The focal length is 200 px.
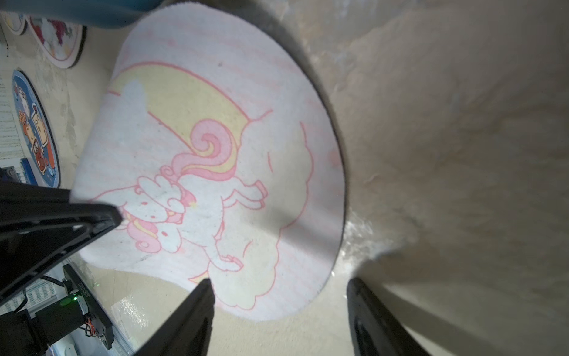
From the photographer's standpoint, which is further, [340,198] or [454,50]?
[340,198]

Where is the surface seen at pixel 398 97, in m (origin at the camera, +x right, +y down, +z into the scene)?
(0.041, -0.027, 0.074)

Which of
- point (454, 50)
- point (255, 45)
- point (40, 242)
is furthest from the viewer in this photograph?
point (40, 242)

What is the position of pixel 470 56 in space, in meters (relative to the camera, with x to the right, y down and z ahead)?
(0.056, -0.034, 0.063)

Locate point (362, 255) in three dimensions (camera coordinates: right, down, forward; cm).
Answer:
(3.6, 3.4, 9.6)

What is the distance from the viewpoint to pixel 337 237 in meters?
0.099

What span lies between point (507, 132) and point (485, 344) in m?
0.075

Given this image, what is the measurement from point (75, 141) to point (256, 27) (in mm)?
296

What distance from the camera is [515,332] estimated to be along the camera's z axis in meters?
0.074

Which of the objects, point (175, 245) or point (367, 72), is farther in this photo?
point (175, 245)

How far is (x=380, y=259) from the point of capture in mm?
92

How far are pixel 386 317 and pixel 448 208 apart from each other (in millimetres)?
42

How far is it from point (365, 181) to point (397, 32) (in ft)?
0.165

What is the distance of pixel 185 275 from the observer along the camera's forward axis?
15.9 cm

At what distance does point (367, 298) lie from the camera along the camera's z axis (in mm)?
81

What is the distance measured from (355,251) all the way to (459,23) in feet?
0.280

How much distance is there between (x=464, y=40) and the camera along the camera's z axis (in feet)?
0.205

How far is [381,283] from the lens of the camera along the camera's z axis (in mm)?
95

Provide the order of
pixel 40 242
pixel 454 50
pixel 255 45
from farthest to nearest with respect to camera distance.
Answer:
1. pixel 40 242
2. pixel 255 45
3. pixel 454 50

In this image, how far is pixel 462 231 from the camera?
0.075 meters

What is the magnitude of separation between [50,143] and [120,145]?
310 millimetres

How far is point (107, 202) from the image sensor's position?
0.435 ft

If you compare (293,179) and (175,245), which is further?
(175,245)
